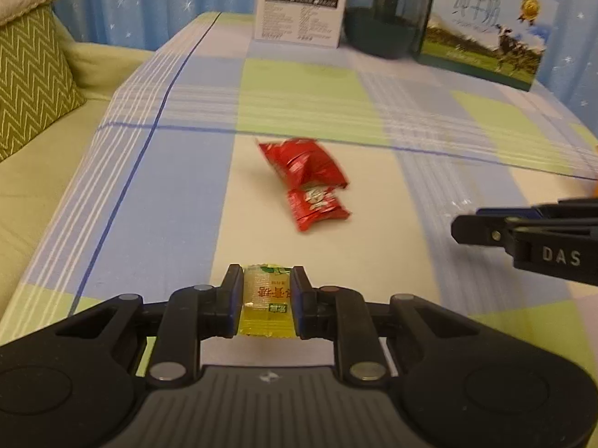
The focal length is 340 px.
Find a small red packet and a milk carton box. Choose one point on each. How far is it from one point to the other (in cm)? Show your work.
Small red packet: pixel (316, 207), depth ~ 22.8 cm
Milk carton box: pixel (490, 22), depth ~ 44.4 cm
Gap in the image plane ~ 45.8 cm
Depth gap = 44.4 - 22.8 = 21.6 cm
Straight-line distance = sqrt(gap in the image plane**2 + depth gap**2) = sqrt(45.8**2 + 21.6**2) = 50.6 cm
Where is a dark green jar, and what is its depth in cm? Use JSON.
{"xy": [385, 22], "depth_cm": 47.0}
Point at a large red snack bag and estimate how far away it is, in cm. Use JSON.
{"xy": [302, 166], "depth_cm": 23.2}
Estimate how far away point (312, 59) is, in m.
0.451
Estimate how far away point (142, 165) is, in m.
0.263
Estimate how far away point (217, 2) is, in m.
0.841
